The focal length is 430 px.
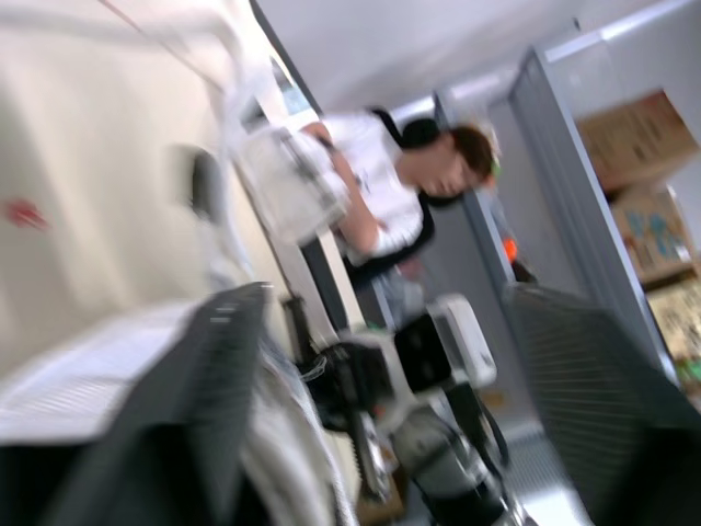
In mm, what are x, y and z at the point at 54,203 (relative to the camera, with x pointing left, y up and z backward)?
(106, 22, -153)

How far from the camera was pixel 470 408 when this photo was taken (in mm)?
235

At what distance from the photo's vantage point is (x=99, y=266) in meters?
0.164

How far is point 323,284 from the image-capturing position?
0.414m

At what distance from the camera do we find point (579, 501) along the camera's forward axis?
2.93 inches

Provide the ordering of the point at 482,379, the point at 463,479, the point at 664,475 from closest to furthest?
the point at 664,475
the point at 482,379
the point at 463,479

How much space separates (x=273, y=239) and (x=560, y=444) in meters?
0.329

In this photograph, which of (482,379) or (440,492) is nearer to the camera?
(482,379)

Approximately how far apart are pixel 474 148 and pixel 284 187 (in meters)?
0.986

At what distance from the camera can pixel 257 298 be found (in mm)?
99

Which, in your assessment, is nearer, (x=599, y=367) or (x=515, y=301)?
(x=599, y=367)

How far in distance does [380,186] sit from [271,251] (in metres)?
0.888

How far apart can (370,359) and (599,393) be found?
7.34 inches

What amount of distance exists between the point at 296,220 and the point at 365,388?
0.189m

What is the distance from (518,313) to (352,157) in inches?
44.80

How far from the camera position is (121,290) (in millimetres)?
171

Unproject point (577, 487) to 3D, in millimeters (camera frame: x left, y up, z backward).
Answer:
(-40, -39, -74)

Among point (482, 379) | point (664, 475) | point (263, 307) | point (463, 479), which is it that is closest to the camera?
point (664, 475)

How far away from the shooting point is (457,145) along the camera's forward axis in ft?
4.063

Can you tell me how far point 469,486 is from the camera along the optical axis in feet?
1.019

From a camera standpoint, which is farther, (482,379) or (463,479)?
(463,479)

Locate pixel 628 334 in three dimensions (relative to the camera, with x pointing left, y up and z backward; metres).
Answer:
(-0.048, -0.012, -0.074)

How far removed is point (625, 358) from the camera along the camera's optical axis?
69 mm
